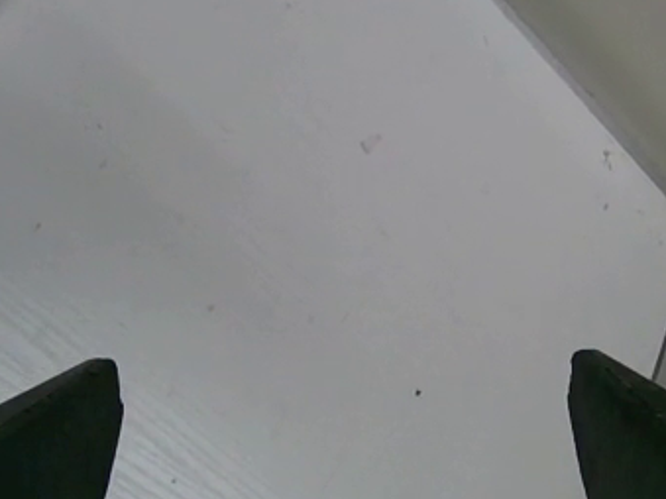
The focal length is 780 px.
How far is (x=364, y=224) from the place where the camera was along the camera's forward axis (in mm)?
445

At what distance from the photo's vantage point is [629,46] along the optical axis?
576mm

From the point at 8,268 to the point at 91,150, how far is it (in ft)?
0.227

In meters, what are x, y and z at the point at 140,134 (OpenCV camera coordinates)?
(-0.094, -0.056, 0.389)

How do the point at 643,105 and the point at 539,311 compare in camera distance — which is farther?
the point at 643,105

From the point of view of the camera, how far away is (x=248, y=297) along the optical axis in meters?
0.395

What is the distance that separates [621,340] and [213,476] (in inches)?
12.41

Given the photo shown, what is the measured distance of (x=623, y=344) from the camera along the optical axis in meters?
0.535

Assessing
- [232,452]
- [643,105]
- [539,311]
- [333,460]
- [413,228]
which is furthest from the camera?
[643,105]

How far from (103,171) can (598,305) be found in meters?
0.342

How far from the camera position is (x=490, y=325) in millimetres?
474

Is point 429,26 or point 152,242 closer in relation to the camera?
point 152,242

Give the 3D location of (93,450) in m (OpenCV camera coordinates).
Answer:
(-0.041, 0.035, 0.135)

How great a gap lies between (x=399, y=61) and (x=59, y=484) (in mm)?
414

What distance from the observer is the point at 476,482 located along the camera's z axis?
0.437 meters

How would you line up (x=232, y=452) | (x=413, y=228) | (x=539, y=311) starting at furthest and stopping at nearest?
(x=539, y=311) → (x=413, y=228) → (x=232, y=452)

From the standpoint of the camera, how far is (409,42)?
0.504m

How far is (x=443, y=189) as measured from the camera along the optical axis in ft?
1.590

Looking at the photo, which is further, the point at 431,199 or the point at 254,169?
the point at 431,199

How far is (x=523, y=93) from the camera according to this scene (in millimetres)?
551

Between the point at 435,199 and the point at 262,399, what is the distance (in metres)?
0.172

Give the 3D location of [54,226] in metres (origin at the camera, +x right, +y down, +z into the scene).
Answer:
(-0.125, -0.010, 0.355)

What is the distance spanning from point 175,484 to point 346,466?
0.091 metres
